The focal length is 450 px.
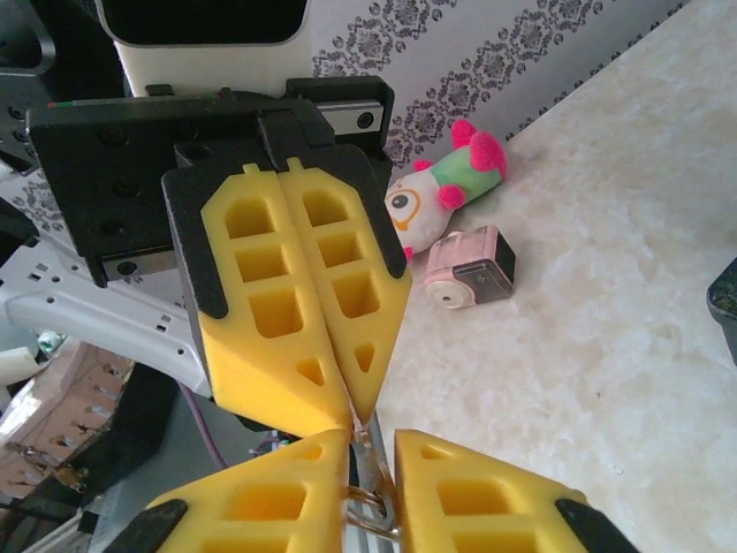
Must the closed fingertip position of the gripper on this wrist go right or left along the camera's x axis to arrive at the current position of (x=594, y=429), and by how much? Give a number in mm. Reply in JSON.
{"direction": "right", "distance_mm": 166}

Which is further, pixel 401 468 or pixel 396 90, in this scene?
pixel 396 90

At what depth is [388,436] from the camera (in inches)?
17.64

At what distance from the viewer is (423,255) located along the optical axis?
0.585m

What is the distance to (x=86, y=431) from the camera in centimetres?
67.5

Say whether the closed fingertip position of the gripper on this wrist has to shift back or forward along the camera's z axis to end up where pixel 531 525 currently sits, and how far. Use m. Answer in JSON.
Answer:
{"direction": "back", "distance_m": 0.035}

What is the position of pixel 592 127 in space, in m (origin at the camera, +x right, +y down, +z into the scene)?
(0.264, -0.181, 0.529)

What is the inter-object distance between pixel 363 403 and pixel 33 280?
38.6cm

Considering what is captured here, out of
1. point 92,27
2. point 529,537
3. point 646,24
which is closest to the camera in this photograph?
point 529,537

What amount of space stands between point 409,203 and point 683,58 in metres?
0.344

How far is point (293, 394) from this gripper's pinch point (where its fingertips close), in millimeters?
20

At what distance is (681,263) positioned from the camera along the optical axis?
1.193 feet

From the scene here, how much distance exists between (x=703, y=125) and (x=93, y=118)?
517 mm

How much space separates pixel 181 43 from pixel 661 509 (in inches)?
13.65

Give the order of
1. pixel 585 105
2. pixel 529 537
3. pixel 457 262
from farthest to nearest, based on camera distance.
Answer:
pixel 585 105
pixel 457 262
pixel 529 537

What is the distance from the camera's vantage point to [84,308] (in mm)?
380

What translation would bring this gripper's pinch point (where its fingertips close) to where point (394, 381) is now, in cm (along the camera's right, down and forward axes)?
(2.7, 7.2, 39.3)

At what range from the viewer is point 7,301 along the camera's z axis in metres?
0.357

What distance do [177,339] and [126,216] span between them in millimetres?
297

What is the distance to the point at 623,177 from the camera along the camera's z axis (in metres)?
0.454

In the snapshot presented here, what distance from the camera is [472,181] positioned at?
543 millimetres

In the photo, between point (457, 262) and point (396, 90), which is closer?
point (457, 262)

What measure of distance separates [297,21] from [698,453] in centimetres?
33.3

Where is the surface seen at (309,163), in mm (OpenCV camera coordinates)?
(-15, -30, 115)

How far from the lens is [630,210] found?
42.6 cm

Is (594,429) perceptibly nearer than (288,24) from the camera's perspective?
No

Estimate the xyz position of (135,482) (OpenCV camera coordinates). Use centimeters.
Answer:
(-36.3, 31.2, 69.8)
